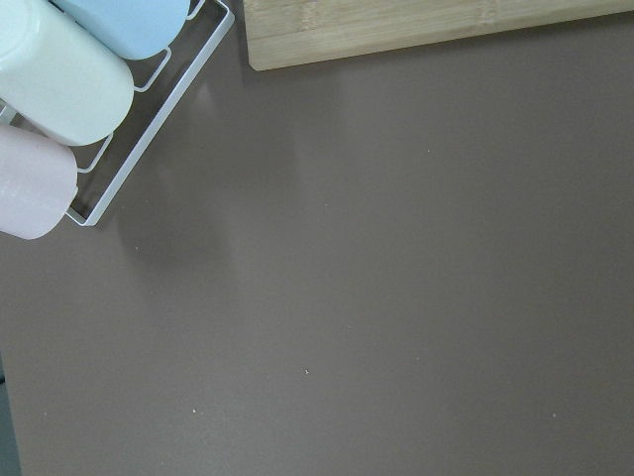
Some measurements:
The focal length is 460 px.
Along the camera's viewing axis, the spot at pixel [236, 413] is 40.6 cm out.
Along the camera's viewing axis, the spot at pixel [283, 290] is 39.4 cm out.
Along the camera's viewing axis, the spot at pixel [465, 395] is 36.9 cm out.
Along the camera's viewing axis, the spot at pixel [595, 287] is 34.9 cm out.
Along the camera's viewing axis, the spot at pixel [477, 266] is 36.4 cm out.
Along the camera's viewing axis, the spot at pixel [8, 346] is 44.8 cm out.
